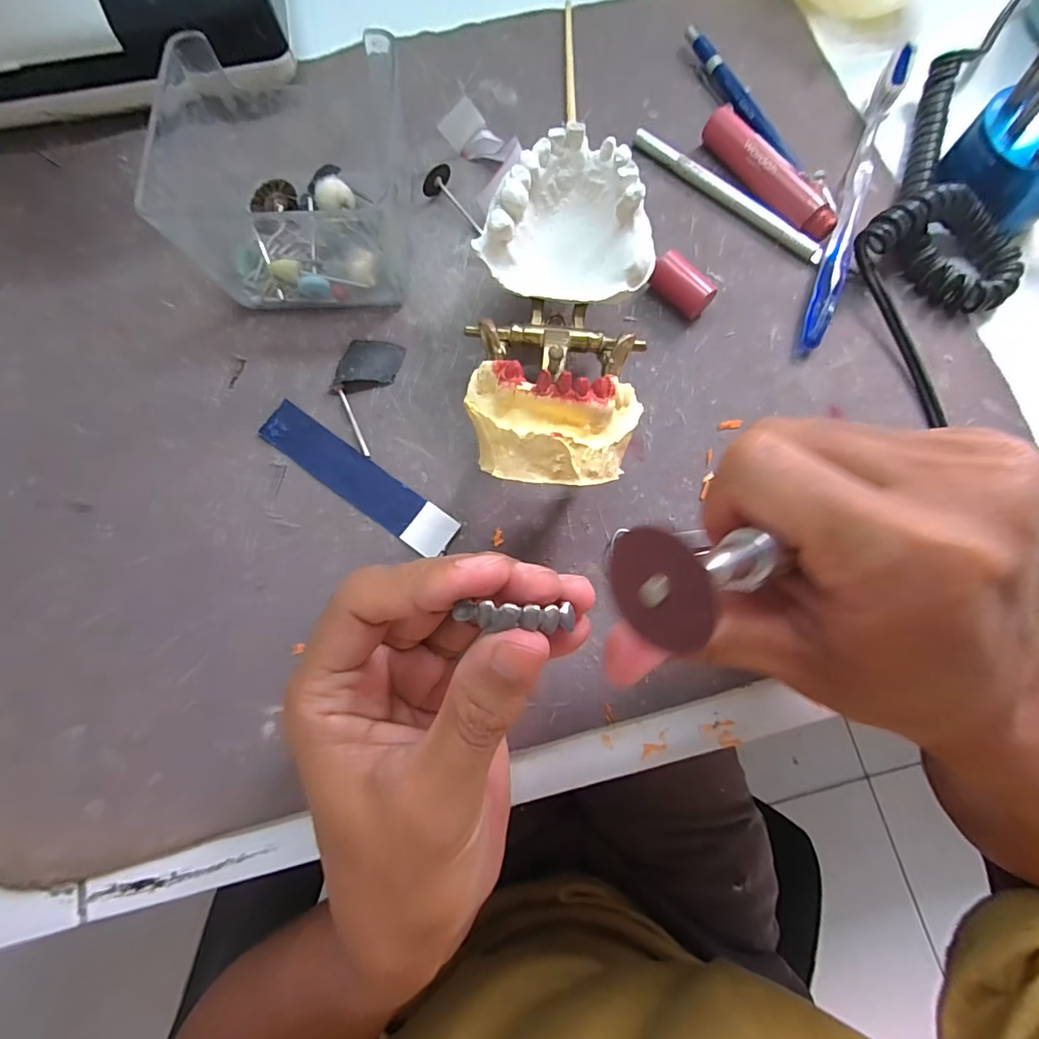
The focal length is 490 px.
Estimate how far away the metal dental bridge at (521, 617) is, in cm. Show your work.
Edge pixels: (451, 616), (576, 619)
Actual span parallel to the image plane: about 3.2 cm
Span in pixels = sqrt((576 - 451)^2 + (619 - 616)^2) = 125 px
Depth = focal length * actual span / span in pixels = 490 * 3.2 / 125 = 12.5 cm
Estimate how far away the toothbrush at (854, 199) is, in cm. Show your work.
Edge pixels: (900, 48), (805, 357)
Actual span parallel to the image plane: about 16.5 cm
Span in pixels = sqrt((900 - 805)^2 + (357 - 48)^2) = 323 px
Depth = focal length * actual span / span in pixels = 490 * 16.5 / 323 = 25.0 cm
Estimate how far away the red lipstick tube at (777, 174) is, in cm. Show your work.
Edge pixels: (706, 121), (830, 232)
Actual span parallel to the image plane: about 8.6 cm
Span in pixels = sqrt((830 - 706)^2 + (232 - 121)^2) = 166 px
Depth = focal length * actual span / span in pixels = 490 * 8.6 / 166 = 25.4 cm
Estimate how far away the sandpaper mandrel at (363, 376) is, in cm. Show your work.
Edge pixels: (399, 345), (362, 454)
Actual span parallel to the image plane: about 5.4 cm
Span in pixels = sqrt((399 - 362)^2 + (454 - 345)^2) = 115 px
Depth = focal length * actual span / span in pixels = 490 * 5.4 / 115 = 23.0 cm
